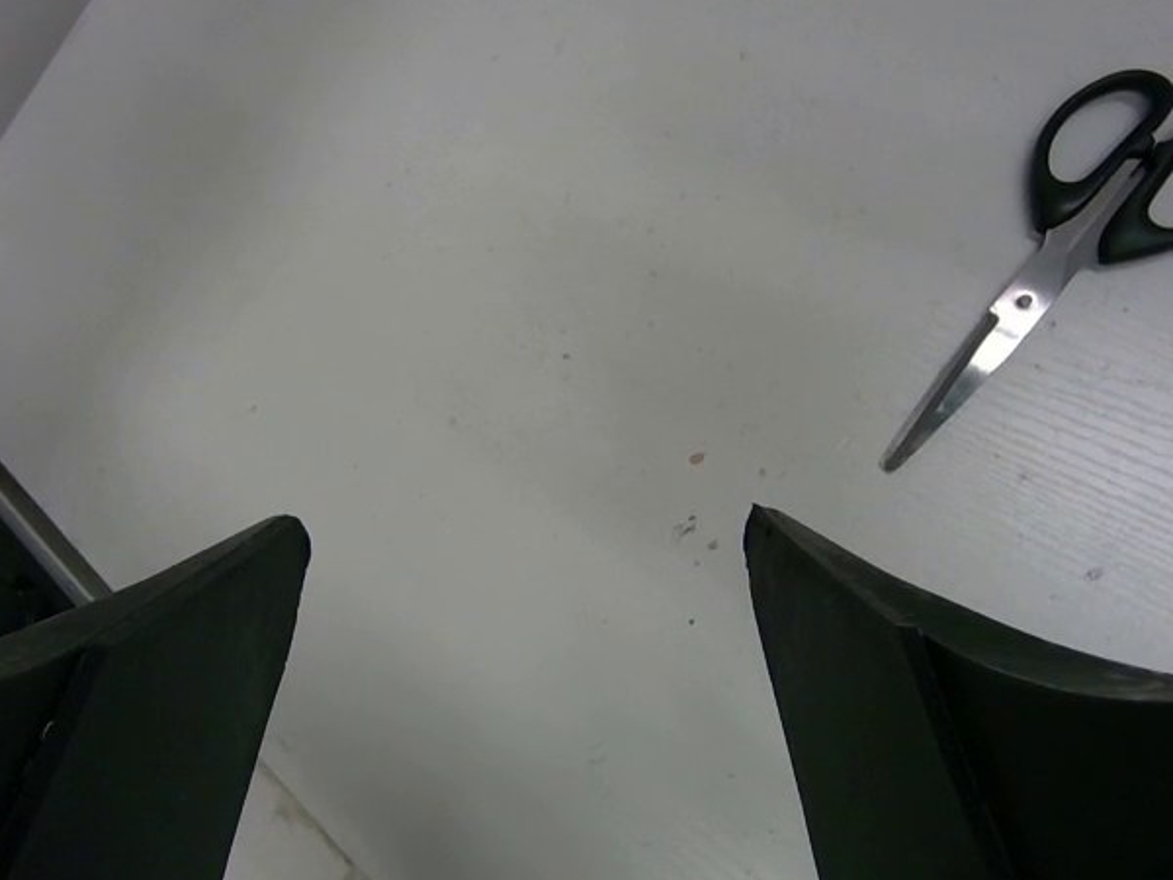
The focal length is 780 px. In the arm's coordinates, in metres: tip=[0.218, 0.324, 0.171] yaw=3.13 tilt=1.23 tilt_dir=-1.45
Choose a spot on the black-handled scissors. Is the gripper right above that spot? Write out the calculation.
Black-handled scissors: pixel (1091, 220)
Spot straight below the gripper: (691, 604)
Error right in the image: about 0.147 m
Error up in the image: about 0.116 m
Image right, in the arm's axes = (cos(yaw), sin(yaw)) = (cos(3.13), sin(3.13)) = (-1.000, 0.012)
Image up, in the arm's axes = (-sin(yaw), cos(yaw)) = (-0.012, -1.000)
Move = error right * image right + error up * image up = 0.147 * (-1.000, 0.012) + 0.116 * (-0.012, -1.000) = (-0.148, -0.114) m
Goal = tip + move = (0.218, 0.324) + (-0.148, -0.114) = (0.070, 0.210) m
Distance to move = sqrt((-0.148)^2 + (-0.114)^2) = 0.187 m
Lined up (within 0.02 m)? 0.187 >= 0.02, so no
